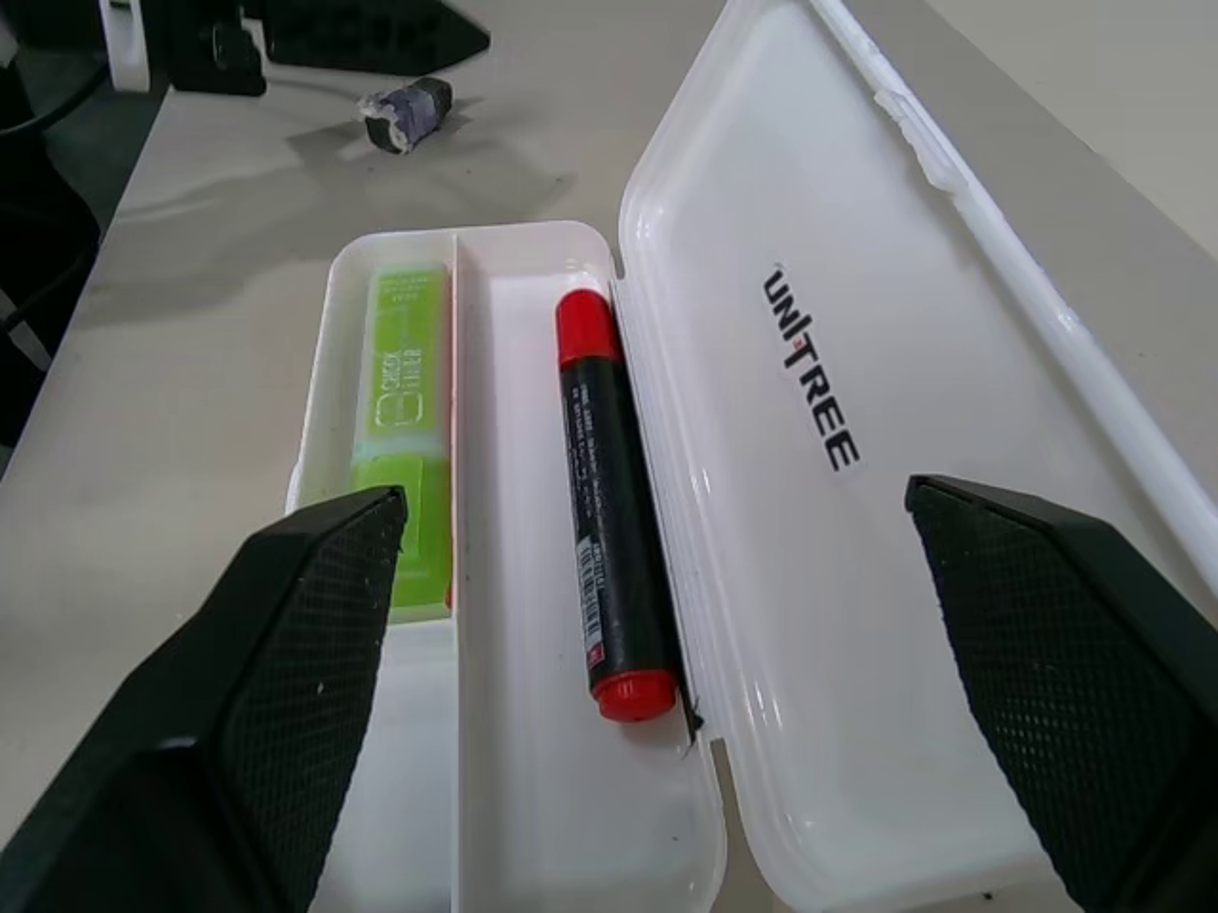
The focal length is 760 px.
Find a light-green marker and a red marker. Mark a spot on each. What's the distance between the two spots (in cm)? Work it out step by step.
Light-green marker: at (404, 421), depth ≈ 19.3 cm
Red marker: at (609, 516), depth ≈ 17.4 cm
Gap across the image ≈ 5.7 cm
Depth gap = 19.3 - 17.4 = 1.9 cm
Distance = √(gap across the image² + depth gap²) = √(5.7² + 1.9²) = 6.0 cm
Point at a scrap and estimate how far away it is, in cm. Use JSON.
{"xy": [404, 115], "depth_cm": 29.5}
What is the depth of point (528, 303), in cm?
25.0
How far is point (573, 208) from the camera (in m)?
0.284
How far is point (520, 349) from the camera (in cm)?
24.0
